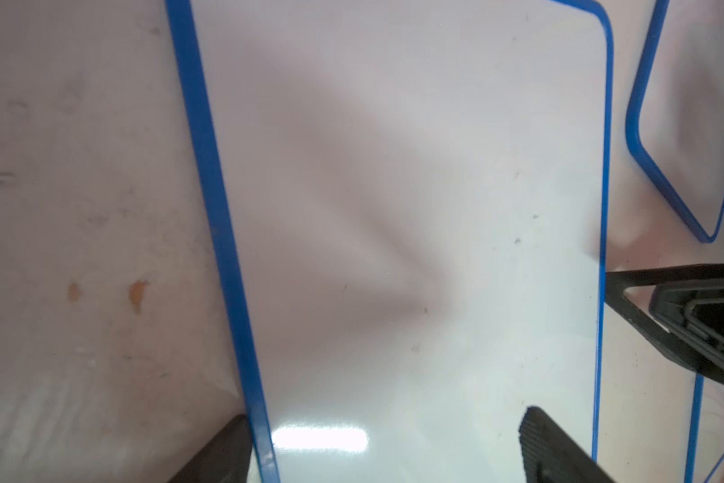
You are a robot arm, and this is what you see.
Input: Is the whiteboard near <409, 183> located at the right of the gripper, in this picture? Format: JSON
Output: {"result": true}
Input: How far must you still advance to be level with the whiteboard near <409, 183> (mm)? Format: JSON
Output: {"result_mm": 54}
